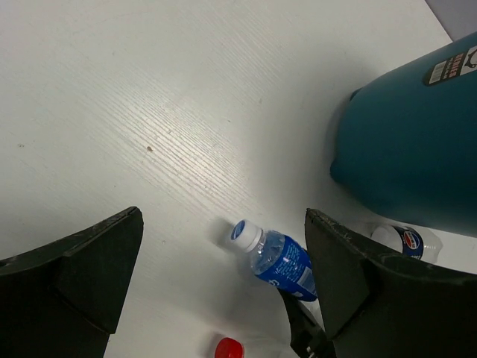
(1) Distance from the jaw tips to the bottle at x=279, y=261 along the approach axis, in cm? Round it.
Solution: Approx. 5 cm.
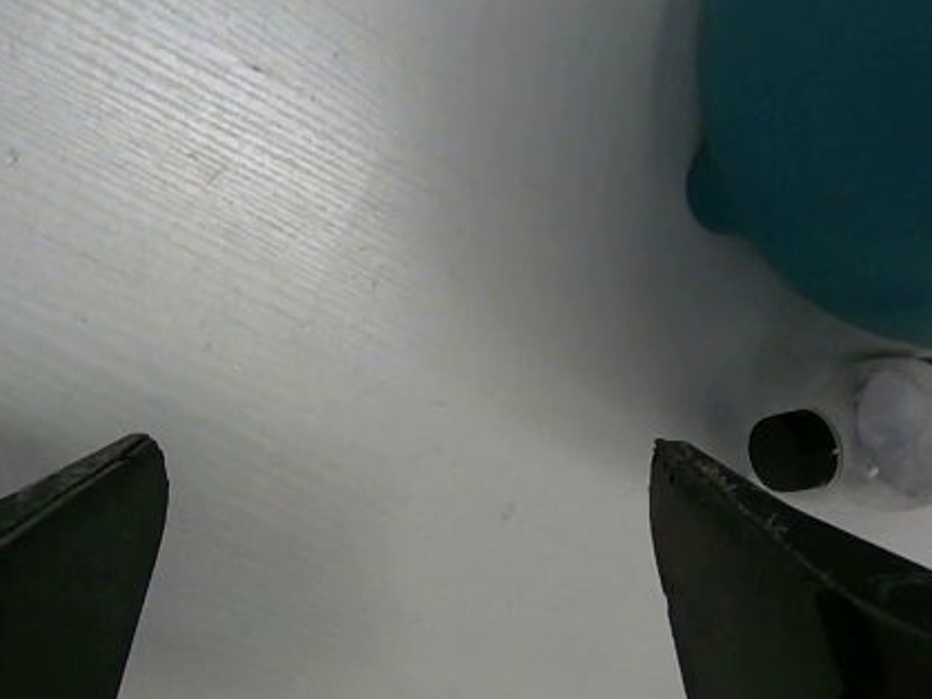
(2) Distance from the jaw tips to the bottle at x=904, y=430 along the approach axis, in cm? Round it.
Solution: Approx. 11 cm.
